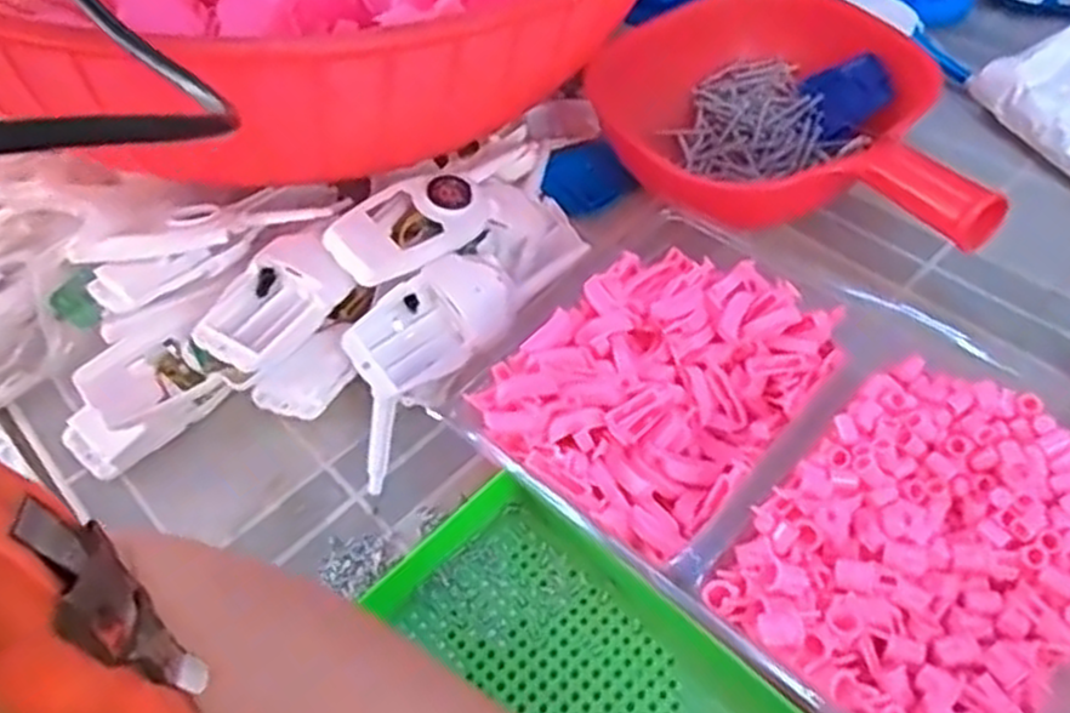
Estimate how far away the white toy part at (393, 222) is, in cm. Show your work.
Edges: (336, 261), (481, 190)
True size: about 10.2 cm
Size in pixels = sqrt((481 - 336)^2 + (261 - 190)^2) = 161 px
Focal length: about 890 px
Distance = focal length * true size / size in pixels = 890 * 10.2 / 161 = 56.4 cm
